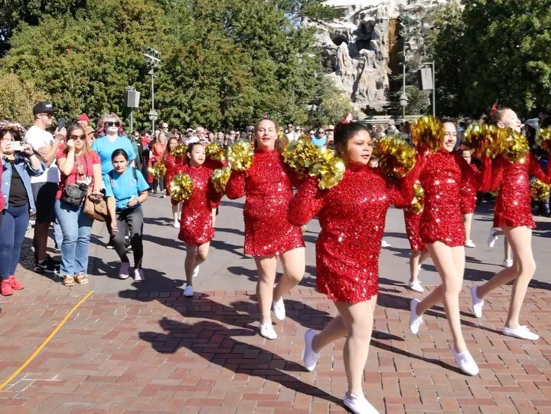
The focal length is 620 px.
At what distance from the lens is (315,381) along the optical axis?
14.5 feet

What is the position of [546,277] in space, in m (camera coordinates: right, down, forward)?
(3.20, 0.84, 7.27)

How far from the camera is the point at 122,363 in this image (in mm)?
4852

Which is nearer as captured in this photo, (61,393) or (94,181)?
(61,393)

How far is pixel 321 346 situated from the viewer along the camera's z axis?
173 inches

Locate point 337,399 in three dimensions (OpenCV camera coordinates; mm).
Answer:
(414, 1289, 4141)

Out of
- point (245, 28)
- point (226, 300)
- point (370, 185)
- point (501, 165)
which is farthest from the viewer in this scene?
point (245, 28)

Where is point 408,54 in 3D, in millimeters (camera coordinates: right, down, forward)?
(13290, -15205, 61656)

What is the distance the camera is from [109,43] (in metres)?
33.7

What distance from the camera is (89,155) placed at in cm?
747

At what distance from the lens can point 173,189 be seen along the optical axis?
677 cm

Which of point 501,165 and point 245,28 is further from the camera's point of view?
point 245,28

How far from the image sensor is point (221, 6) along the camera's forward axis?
3719 centimetres

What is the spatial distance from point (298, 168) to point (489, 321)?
267 cm

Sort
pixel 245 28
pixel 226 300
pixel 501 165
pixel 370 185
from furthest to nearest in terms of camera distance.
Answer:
pixel 245 28 > pixel 226 300 > pixel 501 165 > pixel 370 185

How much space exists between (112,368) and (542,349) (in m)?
3.41

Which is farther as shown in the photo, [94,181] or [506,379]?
[94,181]

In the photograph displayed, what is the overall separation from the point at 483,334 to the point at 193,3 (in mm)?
41128

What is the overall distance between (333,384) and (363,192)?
146 centimetres

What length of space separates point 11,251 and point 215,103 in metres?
26.3

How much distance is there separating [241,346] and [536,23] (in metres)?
31.9

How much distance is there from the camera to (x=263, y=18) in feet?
121

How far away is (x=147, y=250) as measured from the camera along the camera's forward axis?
970 cm
